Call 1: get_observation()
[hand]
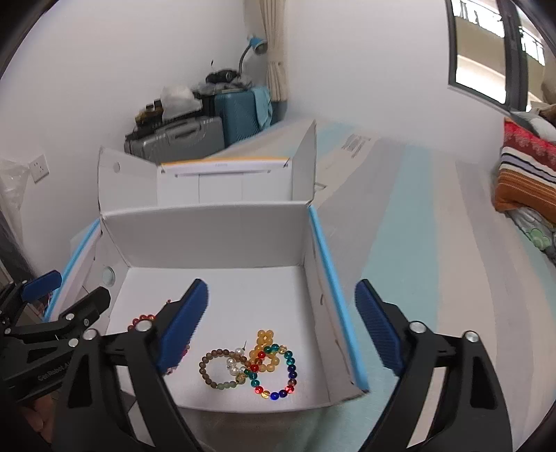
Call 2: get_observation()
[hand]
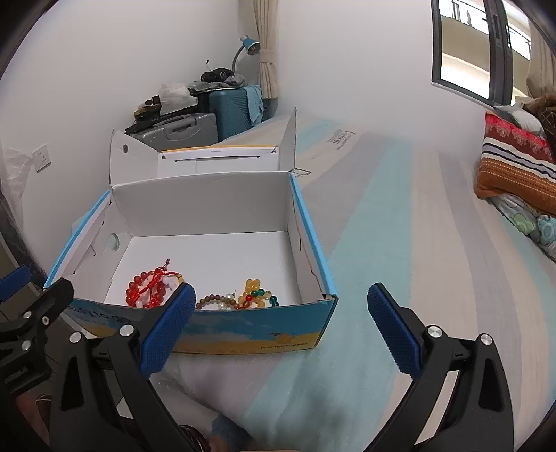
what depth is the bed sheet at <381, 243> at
Roughly 15.1 in.

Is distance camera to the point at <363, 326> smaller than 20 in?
Yes.

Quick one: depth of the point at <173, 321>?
Looks like 3.1 in.

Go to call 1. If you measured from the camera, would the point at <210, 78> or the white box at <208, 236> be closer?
The white box at <208, 236> is closer.

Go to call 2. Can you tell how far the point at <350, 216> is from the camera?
Looks like 18.0 in.

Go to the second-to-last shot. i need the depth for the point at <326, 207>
Roughly 20.1 in from the viewpoint.

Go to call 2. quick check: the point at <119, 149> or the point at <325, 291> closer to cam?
The point at <325, 291> is in front.

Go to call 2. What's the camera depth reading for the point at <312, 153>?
Approximately 32.6 in.

